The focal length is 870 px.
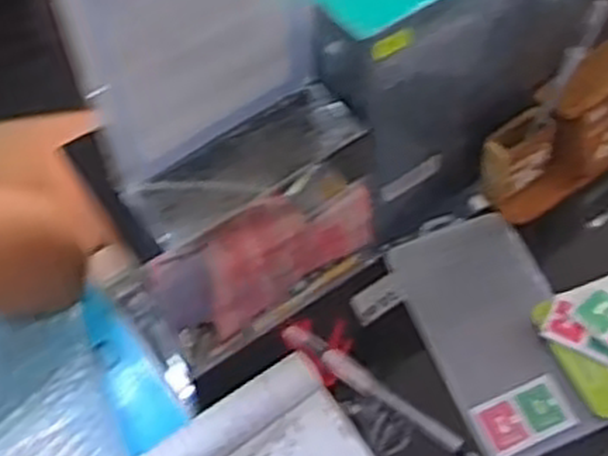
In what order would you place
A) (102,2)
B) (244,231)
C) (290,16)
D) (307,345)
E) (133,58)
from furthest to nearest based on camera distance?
(307,345), (244,231), (290,16), (133,58), (102,2)

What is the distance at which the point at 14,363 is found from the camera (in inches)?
22.49

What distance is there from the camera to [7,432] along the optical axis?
1.706 feet

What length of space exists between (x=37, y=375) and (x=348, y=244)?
0.208 metres

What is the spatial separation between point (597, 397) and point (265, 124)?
0.257m

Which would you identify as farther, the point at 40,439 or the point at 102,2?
the point at 40,439

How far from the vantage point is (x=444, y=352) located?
0.558 meters

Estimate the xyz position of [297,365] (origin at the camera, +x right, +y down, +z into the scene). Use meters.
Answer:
(-0.003, 0.080, 0.523)

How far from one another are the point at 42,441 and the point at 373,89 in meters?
0.272

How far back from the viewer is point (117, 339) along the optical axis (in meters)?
0.584

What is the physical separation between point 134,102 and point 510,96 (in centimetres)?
27.0

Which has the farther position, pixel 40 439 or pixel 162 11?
pixel 40 439

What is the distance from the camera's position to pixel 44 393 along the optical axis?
535 mm

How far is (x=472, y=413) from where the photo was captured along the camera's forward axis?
1.729ft

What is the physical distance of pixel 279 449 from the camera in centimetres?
51.7

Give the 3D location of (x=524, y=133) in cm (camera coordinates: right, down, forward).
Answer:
(14.8, -6.4, 57.4)

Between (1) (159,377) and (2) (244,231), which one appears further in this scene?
(1) (159,377)

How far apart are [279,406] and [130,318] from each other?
12.9cm

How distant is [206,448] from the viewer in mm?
510

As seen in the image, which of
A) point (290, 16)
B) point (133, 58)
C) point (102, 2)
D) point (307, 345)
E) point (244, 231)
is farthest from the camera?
point (307, 345)

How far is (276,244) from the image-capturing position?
1.714 feet

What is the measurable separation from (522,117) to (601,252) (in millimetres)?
113

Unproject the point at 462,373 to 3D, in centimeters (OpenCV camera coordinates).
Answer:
(10.0, 9.1, 55.1)
